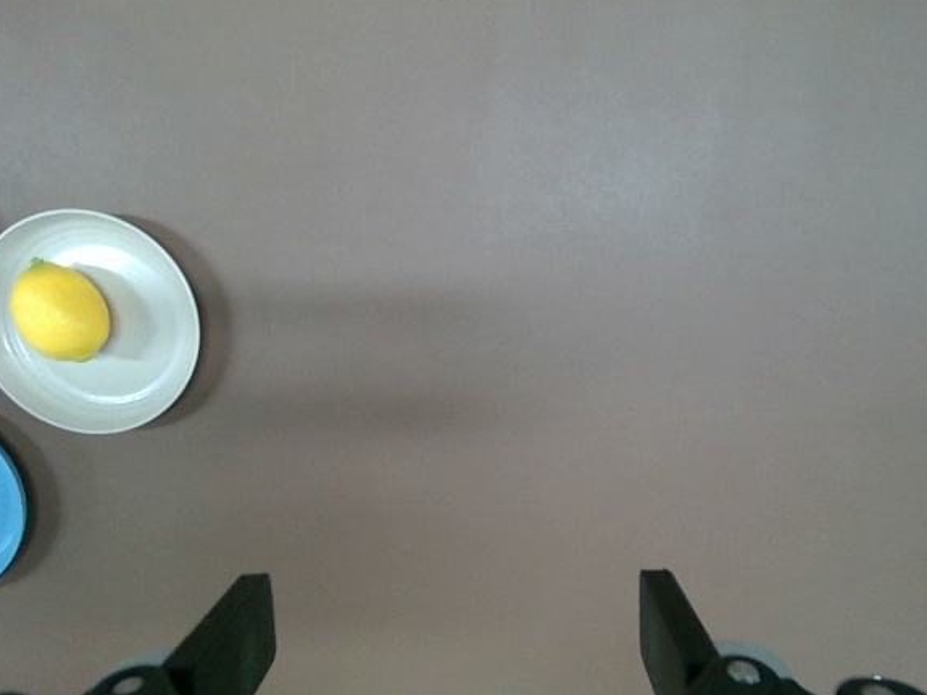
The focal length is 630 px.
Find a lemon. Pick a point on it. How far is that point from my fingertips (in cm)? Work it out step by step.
Where the fingertips would meet: pixel (457, 579), depth: about 16.4 cm
Lemon: pixel (60, 312), depth: about 50.2 cm
Forward = object depth - fingertip depth = 50.2 - 16.4 = 33.8 cm
Right of the fingertips: about -34.5 cm
Down from the fingertips: about -9.3 cm
Distance = sqrt(forward^2 + right^2 + down^2) = sqrt(33.8^2 + (-34.5)^2 + (-9.3)^2) = 49.2 cm
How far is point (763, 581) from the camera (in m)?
0.617
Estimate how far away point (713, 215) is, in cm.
54.3
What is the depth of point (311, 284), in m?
0.557
